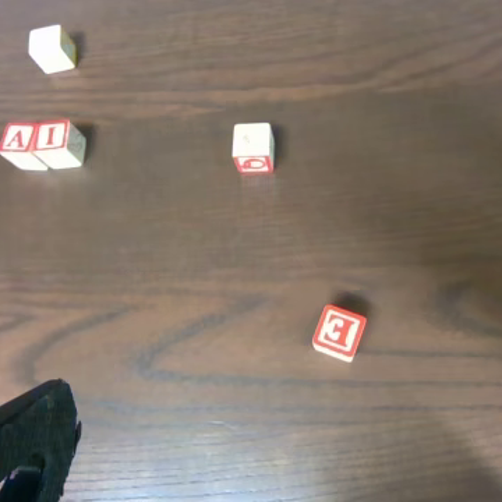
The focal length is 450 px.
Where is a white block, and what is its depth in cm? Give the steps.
Pixel: (52, 48)
Opposite edges: (30, 53), (74, 45)
Apparent size = √((74 − 30)² + (53 − 45)²) = 45 px
True size ≈ 4.1 cm
Distance = focal length × true size / apparent size = 450 × 4.1 / 45 = 41.0 cm
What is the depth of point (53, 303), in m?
0.371
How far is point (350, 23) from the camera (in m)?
0.438
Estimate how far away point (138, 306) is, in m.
0.363
